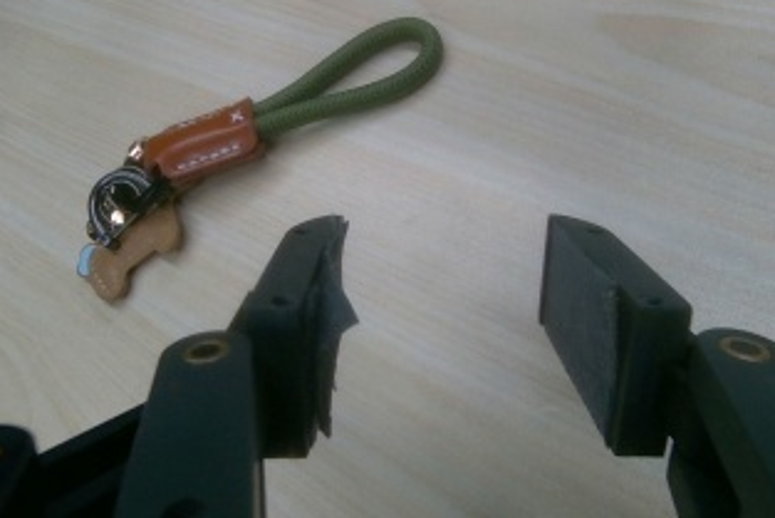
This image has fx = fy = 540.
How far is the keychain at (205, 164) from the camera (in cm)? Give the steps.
Actual size ≈ 14.0 cm
Edges: (80, 253), (414, 18)
Size in the image = √((414 − 80)² + (253 − 18)²) = 408 px
Depth = focal length × actual size ÷ size in the image = 540 × 14.0 ÷ 408 = 18.5 cm
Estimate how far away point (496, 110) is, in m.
0.164
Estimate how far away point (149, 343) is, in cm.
17.0
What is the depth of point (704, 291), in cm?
13.0
